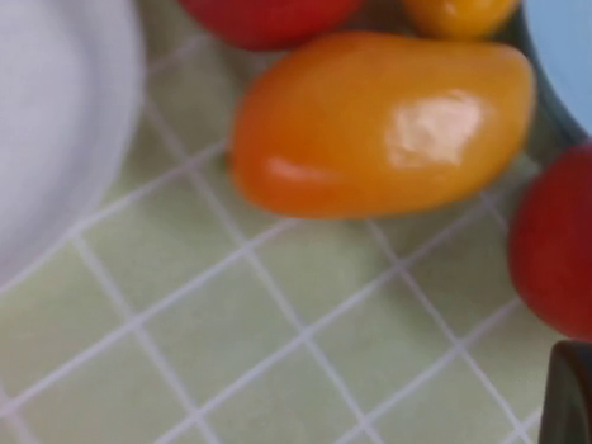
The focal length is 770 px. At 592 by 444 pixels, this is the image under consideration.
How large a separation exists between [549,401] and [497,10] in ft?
0.705

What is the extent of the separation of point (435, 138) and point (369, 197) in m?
0.029

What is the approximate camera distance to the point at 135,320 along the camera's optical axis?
28.0 cm

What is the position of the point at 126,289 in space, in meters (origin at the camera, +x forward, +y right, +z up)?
(0.282, -0.062, -0.025)

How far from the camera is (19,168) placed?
0.927 feet

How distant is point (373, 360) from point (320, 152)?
9.0cm

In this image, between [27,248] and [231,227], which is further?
[231,227]

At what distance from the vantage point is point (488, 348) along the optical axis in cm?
30.5

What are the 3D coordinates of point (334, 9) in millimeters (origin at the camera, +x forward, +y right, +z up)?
(275, 14, 75)

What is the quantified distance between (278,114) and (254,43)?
0.137 ft

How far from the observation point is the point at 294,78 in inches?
10.19

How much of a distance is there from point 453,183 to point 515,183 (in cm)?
7.3

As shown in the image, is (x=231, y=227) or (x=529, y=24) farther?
(x=529, y=24)

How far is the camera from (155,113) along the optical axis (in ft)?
0.986

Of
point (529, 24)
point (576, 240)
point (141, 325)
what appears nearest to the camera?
point (576, 240)

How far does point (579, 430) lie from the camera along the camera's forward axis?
92 millimetres

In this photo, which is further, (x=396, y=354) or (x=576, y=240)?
(x=396, y=354)

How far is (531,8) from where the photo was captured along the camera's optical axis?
352mm

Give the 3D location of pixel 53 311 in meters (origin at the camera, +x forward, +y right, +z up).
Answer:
(0.275, -0.085, -0.032)

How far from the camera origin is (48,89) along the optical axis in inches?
11.47

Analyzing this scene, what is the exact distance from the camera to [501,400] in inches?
11.84

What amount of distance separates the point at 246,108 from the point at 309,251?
0.065 meters

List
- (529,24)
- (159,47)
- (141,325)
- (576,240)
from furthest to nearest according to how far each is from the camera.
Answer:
(529,24) > (159,47) > (141,325) > (576,240)
